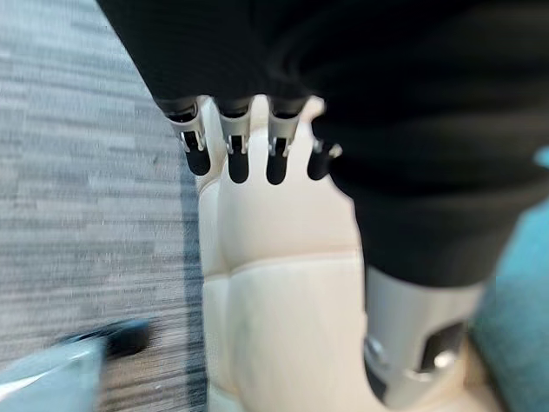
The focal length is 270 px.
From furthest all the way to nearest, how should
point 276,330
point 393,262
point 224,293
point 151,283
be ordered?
point 151,283, point 224,293, point 276,330, point 393,262

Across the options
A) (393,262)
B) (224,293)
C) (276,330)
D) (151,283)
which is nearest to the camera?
(393,262)

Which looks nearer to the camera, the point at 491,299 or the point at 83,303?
the point at 491,299

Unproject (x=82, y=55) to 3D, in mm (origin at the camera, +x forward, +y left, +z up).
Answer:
(681, 458, 360)

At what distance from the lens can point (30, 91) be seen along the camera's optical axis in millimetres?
610

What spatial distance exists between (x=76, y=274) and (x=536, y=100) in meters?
0.666

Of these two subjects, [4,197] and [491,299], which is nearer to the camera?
[491,299]

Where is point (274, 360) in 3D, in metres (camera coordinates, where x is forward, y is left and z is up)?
(0.275, 0.000, -0.162)

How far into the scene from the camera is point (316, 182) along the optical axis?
1.065 ft

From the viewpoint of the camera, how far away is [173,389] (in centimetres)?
52.9

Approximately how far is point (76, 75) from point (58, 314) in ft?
1.744

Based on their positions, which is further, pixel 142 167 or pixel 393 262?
pixel 142 167

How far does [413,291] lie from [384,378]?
4.0 centimetres

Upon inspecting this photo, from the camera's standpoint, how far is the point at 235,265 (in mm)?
357

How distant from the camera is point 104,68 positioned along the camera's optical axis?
0.690 meters

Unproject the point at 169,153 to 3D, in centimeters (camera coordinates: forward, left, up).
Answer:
(67.9, 25.6, 12.7)

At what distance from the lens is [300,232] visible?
1.004 ft

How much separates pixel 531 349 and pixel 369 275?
0.368 m

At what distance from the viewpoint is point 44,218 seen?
544 millimetres

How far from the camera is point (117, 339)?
0.517 metres

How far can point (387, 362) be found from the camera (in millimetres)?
69

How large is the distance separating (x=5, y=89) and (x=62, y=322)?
50.0 centimetres

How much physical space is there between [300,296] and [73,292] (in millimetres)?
480
